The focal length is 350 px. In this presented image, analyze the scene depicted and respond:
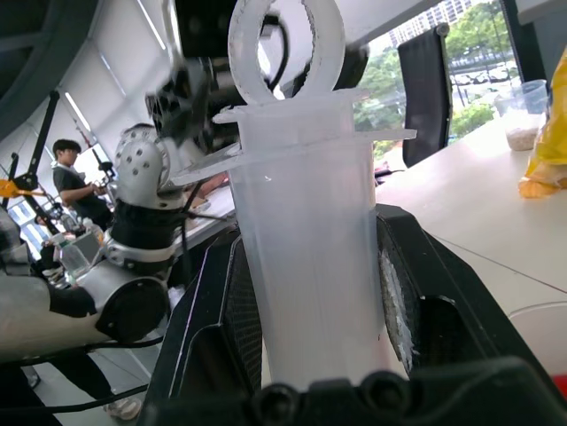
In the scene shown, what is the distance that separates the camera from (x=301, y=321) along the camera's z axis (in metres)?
0.08

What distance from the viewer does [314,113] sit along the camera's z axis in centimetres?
7.3

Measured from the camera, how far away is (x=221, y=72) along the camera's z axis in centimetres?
18.0

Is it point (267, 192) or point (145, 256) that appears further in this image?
point (145, 256)

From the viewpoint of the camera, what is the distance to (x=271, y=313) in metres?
0.08

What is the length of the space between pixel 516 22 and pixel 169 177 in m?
0.95

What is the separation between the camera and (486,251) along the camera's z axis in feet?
1.30

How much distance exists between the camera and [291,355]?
3.43 inches

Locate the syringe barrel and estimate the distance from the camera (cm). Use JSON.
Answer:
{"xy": [305, 223], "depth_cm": 7.7}

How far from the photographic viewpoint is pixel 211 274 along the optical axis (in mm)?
73

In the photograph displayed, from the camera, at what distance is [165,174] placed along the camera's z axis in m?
0.29

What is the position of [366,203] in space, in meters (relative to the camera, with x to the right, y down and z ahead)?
(0.020, -0.002, 0.080)

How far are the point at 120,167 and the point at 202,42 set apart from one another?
15.2 centimetres

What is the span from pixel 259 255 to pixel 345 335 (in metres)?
0.03

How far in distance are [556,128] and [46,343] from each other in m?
0.56

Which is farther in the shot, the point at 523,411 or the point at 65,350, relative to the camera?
the point at 65,350

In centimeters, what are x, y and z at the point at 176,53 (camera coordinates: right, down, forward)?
(-5.4, -8.4, 18.4)

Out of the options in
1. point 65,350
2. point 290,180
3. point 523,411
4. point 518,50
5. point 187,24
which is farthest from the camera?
point 518,50
